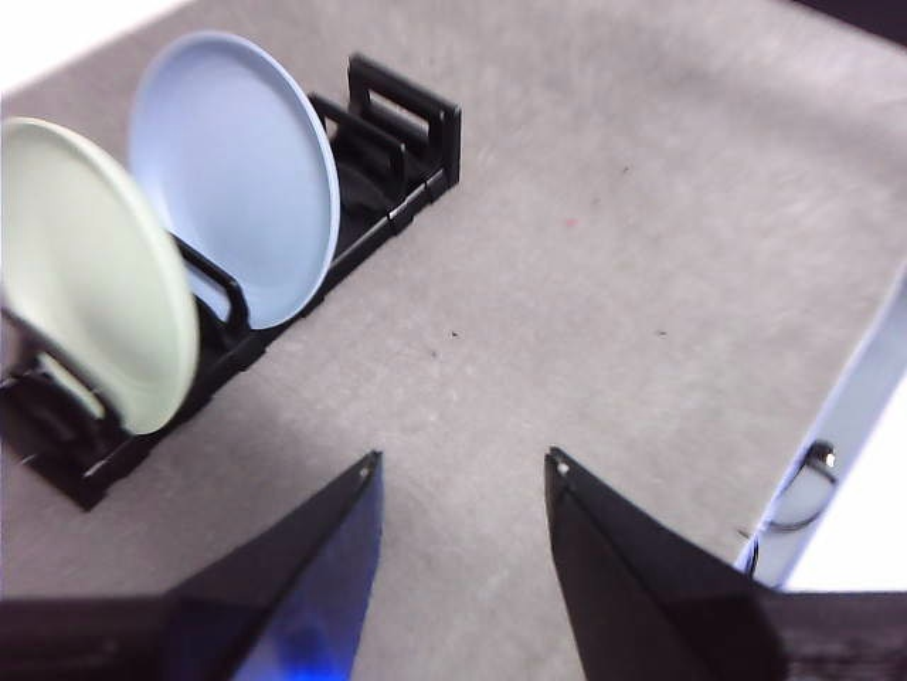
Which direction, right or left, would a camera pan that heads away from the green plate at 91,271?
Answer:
right
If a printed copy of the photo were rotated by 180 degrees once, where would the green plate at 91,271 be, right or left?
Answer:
right
